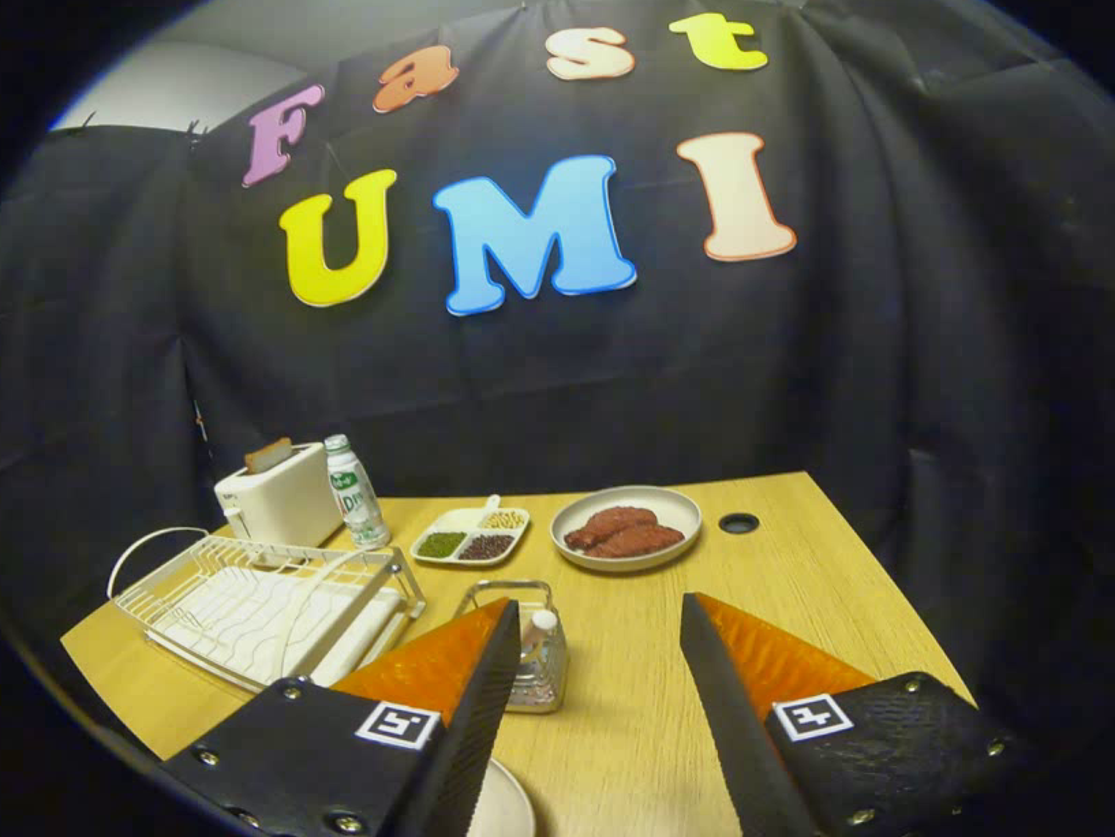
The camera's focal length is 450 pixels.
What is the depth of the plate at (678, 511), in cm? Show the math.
Real size: about 20.1 cm
Edge pixels: (550, 529), (699, 529)
Size in the image = 699 - 550 = 149 px
Distance from the camera = focal length * real size / size in the image = 450 * 20.1 / 149 = 60.7 cm
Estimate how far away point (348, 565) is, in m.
0.52
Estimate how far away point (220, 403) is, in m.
0.82
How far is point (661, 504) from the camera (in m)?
0.64
